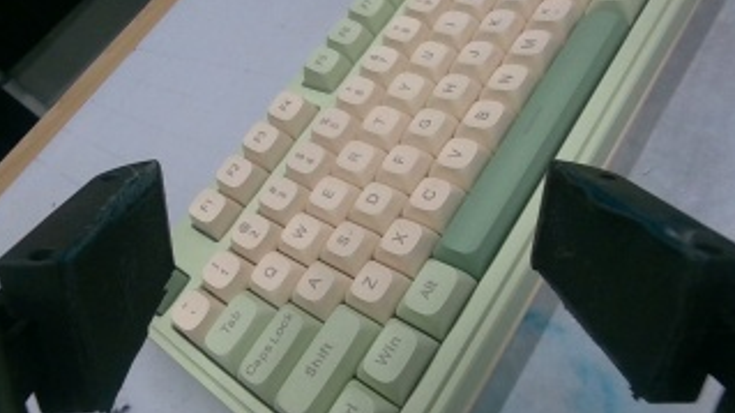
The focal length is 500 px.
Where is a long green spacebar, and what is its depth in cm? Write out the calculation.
Pixel: (487, 213)
Edge pixels: (513, 127), (554, 152)
Apparent span = √((554 - 513)² + (152 - 127)²) = 48 px
Actual span ≈ 1.6 cm
Depth = focal length · actual span / apparent span = 500 · 1.6 / 48 = 16.7 cm
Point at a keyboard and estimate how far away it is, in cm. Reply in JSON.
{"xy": [355, 284], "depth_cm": 17.0}
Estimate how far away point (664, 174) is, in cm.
17.4
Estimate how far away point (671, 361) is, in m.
0.073
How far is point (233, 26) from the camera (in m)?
0.367
